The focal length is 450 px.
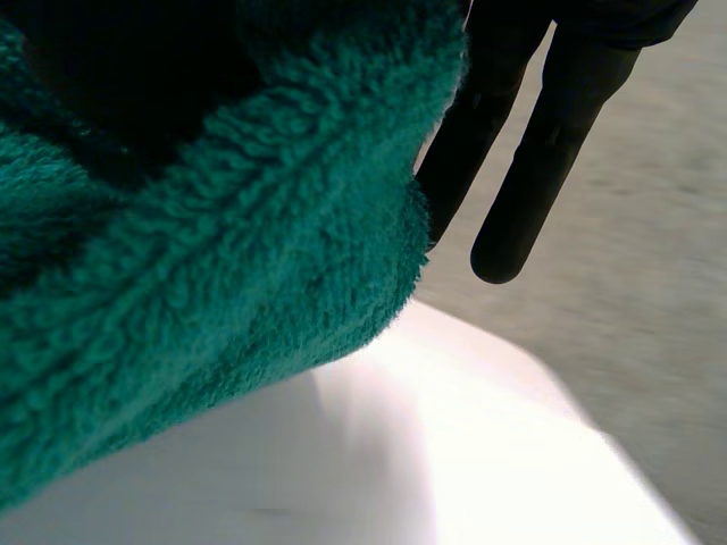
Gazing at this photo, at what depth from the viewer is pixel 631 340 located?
0.534 metres

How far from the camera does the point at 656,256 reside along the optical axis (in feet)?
1.673

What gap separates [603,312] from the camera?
529 millimetres

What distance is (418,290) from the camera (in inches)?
21.11

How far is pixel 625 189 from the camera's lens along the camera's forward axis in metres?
0.496

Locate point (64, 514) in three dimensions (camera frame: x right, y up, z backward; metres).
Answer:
(-0.081, -0.067, -0.121)

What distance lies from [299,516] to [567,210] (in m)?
0.460

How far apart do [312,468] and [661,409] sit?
55.0 centimetres

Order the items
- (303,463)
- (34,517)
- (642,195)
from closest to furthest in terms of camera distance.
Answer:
(34,517) < (303,463) < (642,195)

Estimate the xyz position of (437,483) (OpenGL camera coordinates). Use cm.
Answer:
(3.6, -9.9, -20.6)

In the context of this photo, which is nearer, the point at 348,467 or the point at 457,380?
the point at 348,467

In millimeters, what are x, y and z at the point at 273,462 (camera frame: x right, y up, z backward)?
(-34, -75, -173)

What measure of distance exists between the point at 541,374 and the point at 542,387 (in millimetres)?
52

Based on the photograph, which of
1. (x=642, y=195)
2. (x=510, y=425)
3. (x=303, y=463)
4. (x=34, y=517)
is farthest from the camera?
(x=642, y=195)

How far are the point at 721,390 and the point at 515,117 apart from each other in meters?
0.418

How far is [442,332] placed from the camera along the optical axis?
0.454 meters

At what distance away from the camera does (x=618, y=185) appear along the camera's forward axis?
19.49 inches

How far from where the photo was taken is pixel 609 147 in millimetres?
487

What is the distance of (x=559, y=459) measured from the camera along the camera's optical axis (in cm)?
28.5

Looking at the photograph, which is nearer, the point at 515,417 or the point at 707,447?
the point at 515,417

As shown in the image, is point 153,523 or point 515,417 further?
point 515,417

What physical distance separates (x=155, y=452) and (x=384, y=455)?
0.101m

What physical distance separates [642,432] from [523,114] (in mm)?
422
